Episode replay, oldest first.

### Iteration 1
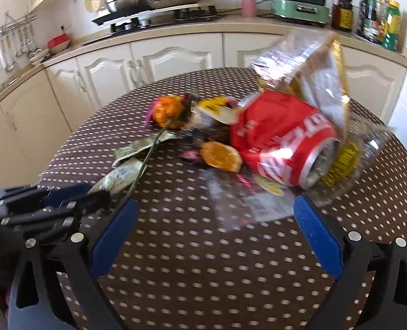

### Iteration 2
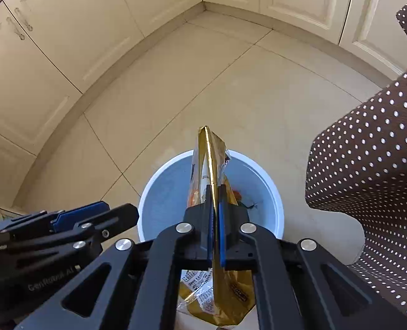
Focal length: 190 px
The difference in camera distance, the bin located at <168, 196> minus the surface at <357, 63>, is -5.2 in.
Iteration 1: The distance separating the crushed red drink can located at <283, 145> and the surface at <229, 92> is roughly 8.1 in.
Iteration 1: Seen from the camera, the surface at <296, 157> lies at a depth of 5.3 in.
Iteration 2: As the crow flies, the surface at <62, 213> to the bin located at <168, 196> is 11.0 in.
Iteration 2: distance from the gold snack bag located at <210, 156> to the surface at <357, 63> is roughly 33.9 in
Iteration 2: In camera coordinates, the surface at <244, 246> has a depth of 2.9 in.
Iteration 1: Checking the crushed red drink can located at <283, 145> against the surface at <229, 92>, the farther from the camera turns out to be the surface at <229, 92>.
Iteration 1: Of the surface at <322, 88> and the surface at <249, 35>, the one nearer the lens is the surface at <322, 88>.
